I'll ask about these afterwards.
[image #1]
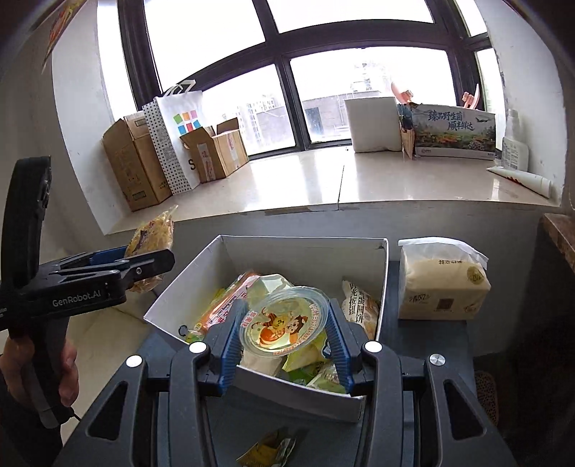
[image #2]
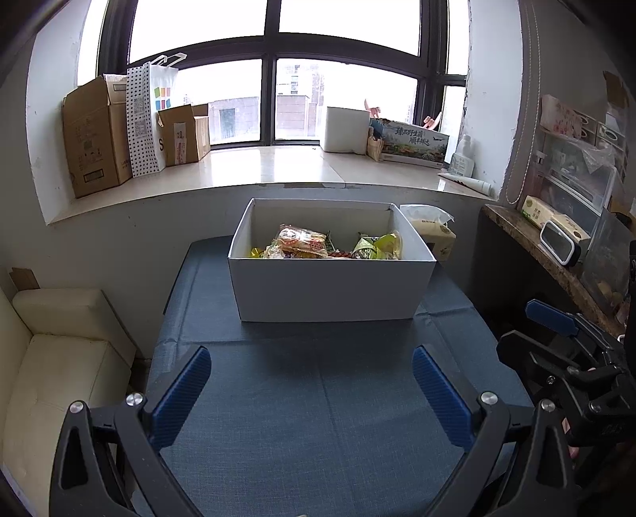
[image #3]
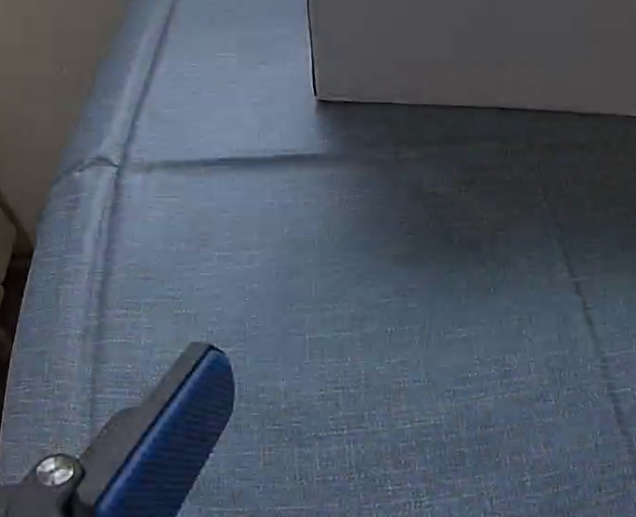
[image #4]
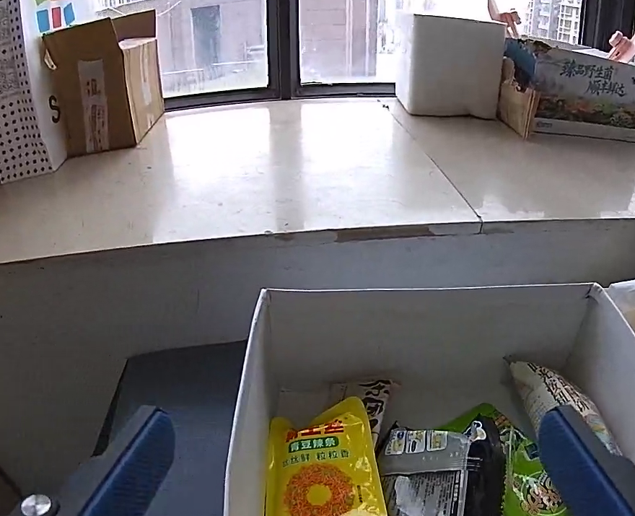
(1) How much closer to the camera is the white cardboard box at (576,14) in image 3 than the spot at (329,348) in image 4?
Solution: 144 millimeters.
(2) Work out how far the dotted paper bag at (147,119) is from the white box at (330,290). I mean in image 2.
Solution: About 766 millimeters.
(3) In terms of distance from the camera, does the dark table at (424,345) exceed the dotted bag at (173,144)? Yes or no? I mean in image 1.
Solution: No.
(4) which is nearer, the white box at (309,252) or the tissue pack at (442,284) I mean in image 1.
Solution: The tissue pack.
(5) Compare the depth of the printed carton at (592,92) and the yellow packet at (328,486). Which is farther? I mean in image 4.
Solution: The printed carton.
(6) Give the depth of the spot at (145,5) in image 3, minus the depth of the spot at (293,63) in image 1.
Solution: -287 millimeters.
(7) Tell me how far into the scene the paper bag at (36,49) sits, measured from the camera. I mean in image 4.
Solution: About 516 millimeters.
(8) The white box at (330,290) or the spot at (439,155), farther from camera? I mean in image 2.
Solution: The spot at (439,155).
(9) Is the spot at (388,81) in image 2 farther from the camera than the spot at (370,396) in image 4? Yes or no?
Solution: Yes.
